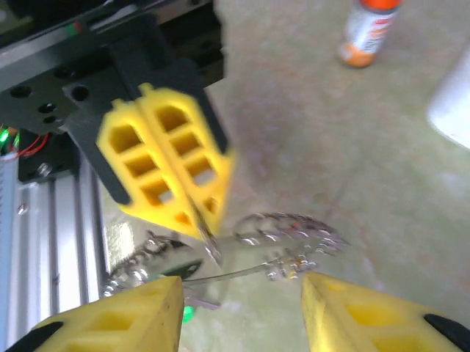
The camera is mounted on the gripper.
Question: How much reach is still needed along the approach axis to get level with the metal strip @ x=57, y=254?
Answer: 17.5 centimeters.

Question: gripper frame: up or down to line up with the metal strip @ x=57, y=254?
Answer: Down.

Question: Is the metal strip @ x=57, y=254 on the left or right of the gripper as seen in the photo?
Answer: Left.

